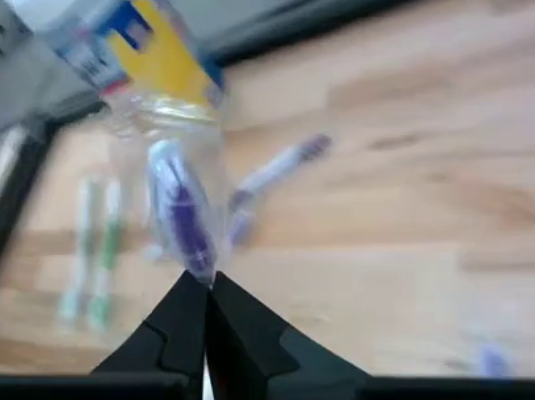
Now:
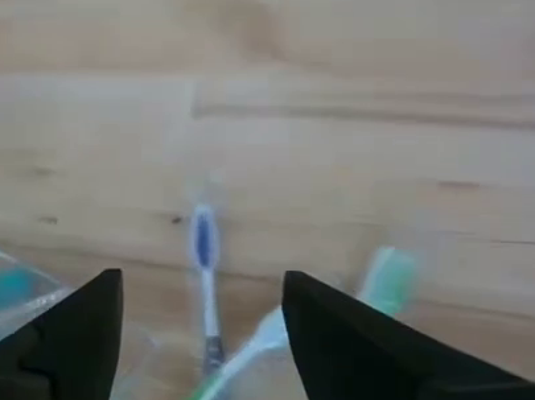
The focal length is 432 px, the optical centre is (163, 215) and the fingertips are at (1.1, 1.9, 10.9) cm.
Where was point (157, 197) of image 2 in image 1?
[432, 340]
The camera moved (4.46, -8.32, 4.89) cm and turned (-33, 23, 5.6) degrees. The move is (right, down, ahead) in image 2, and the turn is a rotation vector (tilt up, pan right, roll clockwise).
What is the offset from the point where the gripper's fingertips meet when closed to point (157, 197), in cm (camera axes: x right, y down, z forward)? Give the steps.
Same point in image 1: (432, 340)
Lens distortion: small
Without the rotation = (432, 340) rotated by (33, -23, -5.6) degrees = (228, 65)
Disparity in y = 65 − 197 = -132 px
Pixels from centre = 65 − 215 = -150 px
Depth = (focal length × move down − pixels from centre × move ahead) ÷ disparity = (432 × (-8.32) − (-150) × 4.89) ÷ (-132) = (-3594.24 − (-733.5)) ÷ (-132) = -2860.74 ÷ (-132) = 21.7 cm
Right of the camera = (x − centre x) × depth ÷ focal length = (157 − 163) × 21.7 ÷ 432 = -0.3 cm
Down from the camera = (y − centre y) × depth ÷ focal length = (197 − 215) × 21.7 ÷ 432 = -0.9 cm
Offset = (right, down, depth) − fingertips = (-0.3, -0.9, 21.7) − (1.1, 1.9, 10.9) = (-1.4, -2.8, 10.8) cm
Between the fingers? no
